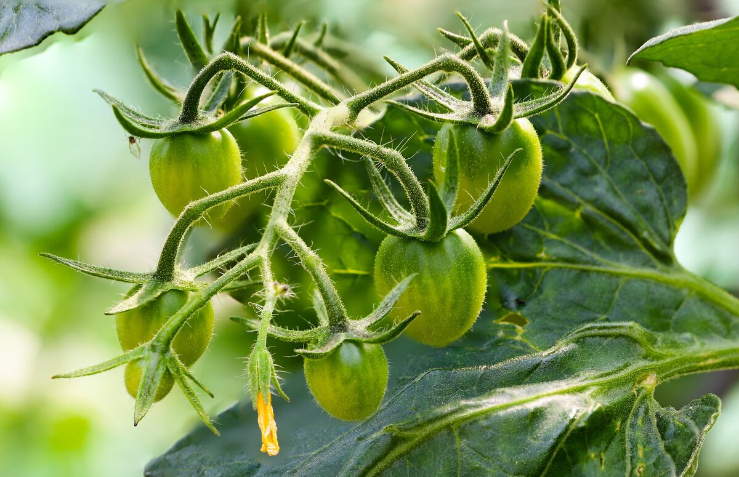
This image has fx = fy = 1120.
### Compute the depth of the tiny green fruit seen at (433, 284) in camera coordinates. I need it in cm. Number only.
21.2

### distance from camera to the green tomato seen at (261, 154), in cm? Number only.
24.8

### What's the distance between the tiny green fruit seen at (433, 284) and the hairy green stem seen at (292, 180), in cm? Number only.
3.3

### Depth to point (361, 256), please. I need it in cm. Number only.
26.3

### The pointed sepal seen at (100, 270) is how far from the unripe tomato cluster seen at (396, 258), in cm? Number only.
5.5

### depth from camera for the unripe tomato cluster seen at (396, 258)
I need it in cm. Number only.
21.3

